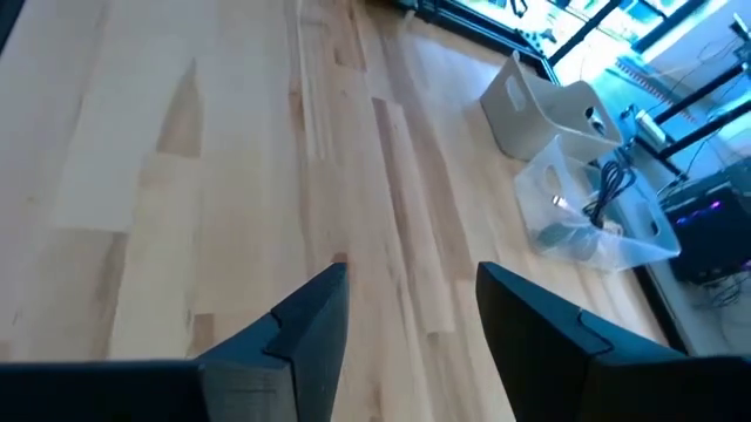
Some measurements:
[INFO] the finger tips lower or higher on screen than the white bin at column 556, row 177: lower
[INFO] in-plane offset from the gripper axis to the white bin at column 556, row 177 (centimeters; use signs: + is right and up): (20, -7)
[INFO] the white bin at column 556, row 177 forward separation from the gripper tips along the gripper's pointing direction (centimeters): 34
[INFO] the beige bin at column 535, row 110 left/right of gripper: right
